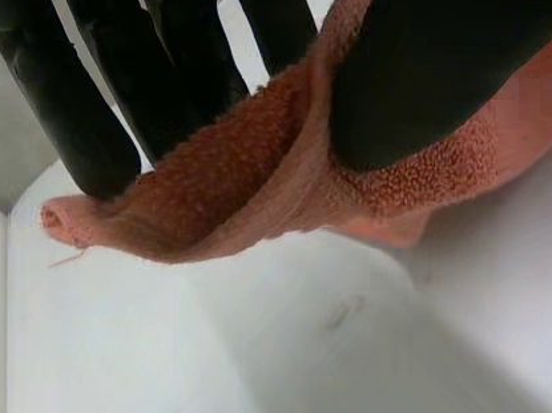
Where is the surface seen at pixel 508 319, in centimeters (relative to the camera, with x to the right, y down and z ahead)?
(9.6, 4.7, 22.4)

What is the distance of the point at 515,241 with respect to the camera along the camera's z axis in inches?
9.59

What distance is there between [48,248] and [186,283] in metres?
0.268

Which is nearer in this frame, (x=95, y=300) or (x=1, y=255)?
(x=95, y=300)

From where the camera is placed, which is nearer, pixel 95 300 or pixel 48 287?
pixel 95 300

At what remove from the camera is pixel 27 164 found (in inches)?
28.68

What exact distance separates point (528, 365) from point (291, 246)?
15.5 centimetres

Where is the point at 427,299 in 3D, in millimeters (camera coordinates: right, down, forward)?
(71, 44, 251)

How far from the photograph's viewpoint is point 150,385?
33.3 centimetres

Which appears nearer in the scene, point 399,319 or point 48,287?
point 399,319

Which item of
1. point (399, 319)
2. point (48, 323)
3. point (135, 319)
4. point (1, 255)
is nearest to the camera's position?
point (399, 319)

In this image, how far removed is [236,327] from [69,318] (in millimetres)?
204

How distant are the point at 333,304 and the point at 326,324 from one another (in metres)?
0.012

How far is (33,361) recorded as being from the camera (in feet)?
1.445

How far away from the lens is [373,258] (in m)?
0.286

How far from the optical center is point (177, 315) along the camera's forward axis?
359 millimetres

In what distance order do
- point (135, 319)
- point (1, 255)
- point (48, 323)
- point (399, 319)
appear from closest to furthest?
1. point (399, 319)
2. point (135, 319)
3. point (48, 323)
4. point (1, 255)

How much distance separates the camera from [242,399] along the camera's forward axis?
28.2cm

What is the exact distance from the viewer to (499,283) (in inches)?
9.27

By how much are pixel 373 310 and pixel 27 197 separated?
2.002ft

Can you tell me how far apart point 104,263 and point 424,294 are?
0.312 m

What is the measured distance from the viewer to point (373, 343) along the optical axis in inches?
10.04

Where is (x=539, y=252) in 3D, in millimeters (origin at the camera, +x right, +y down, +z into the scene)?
(114, 20, 234)
